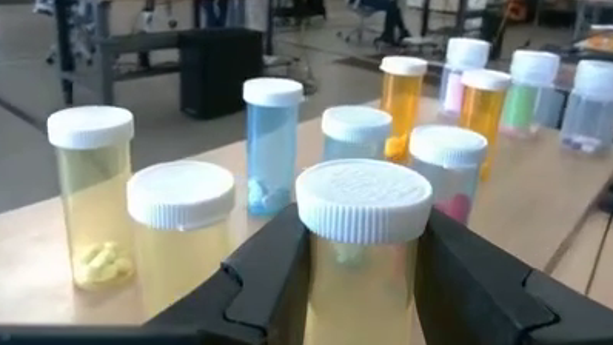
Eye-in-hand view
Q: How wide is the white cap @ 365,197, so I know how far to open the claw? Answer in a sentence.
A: My estimate is 24 mm.
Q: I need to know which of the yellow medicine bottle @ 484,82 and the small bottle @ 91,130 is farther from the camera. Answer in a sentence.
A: The yellow medicine bottle sits farther back.
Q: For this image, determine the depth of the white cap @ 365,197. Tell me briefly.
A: 92 mm from the camera.
